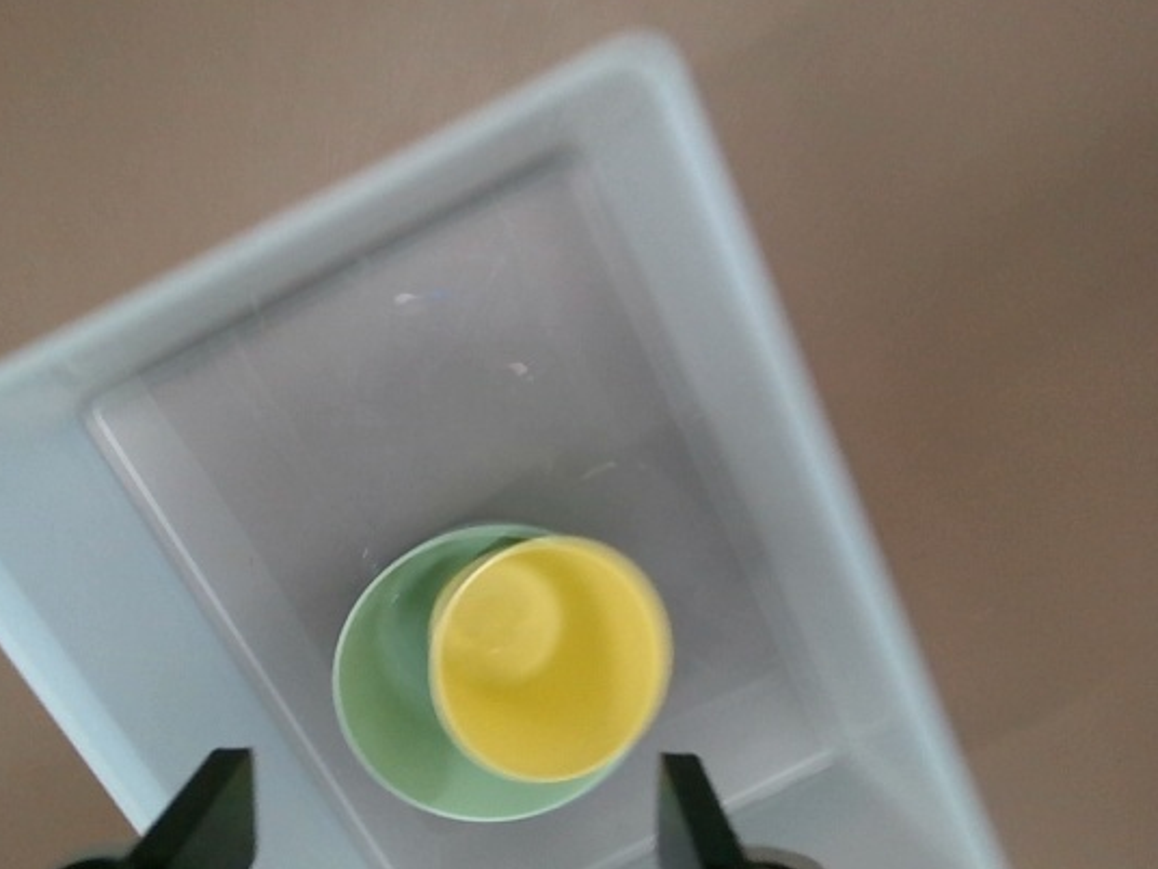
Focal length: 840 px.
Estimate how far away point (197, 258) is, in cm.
31.6
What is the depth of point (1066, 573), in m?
0.376
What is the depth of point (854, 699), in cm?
33.6
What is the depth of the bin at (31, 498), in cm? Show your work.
Real size ≈ 24.3 cm
Edges: (92, 772), (844, 468)
Size in the image = √((844 - 92)² + (772 - 468)²) = 811 px
Depth = focal length · real size / size in the image = 840 · 24.3 / 811 = 25.2 cm
